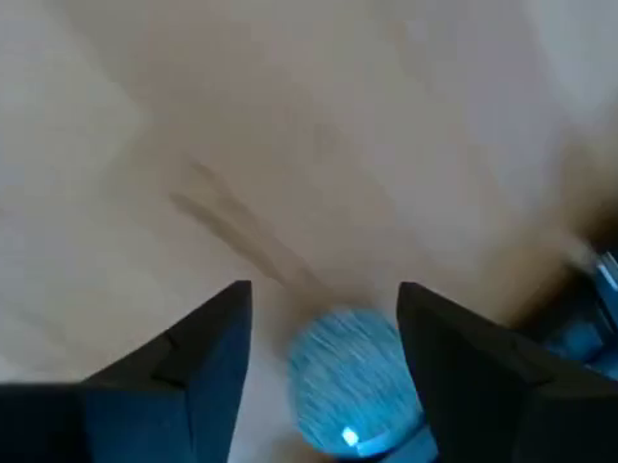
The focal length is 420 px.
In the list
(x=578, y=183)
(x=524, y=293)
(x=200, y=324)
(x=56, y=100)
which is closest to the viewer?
(x=200, y=324)

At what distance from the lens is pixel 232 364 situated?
0.084m

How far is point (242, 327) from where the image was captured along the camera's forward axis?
91 mm

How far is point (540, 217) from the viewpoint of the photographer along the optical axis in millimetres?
216

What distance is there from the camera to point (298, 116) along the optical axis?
0.164m

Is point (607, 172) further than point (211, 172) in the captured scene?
Yes

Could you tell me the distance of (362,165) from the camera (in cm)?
18.0

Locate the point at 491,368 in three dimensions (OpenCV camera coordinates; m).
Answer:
(0.029, 0.022, 0.068)

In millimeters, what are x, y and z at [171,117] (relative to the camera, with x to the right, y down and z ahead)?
(-51, -42, 152)

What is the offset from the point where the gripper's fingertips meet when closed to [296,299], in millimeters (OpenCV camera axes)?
(-12, 14, 89)

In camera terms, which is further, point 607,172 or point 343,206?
point 607,172

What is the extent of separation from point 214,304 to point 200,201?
0.087 meters

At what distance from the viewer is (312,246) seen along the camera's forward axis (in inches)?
7.45

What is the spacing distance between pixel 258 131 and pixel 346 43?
0.047m

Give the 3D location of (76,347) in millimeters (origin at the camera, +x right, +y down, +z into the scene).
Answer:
(-103, 51, 179)

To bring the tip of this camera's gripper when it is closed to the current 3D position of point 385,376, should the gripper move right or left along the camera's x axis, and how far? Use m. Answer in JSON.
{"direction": "right", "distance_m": 0.027}

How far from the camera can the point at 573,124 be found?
0.199m

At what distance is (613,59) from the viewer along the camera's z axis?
0.625ft

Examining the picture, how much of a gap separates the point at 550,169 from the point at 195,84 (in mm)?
169

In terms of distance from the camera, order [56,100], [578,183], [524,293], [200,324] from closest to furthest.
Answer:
[200,324] → [56,100] → [578,183] → [524,293]

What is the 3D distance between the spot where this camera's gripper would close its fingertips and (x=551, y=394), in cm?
5.8

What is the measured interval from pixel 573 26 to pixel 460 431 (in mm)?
180

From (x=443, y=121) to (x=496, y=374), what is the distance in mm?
137

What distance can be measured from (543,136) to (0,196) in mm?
229

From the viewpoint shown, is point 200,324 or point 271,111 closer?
point 200,324

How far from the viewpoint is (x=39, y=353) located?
176 millimetres

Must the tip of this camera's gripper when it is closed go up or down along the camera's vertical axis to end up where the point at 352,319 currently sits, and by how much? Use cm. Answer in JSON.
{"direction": "down", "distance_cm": 2.2}
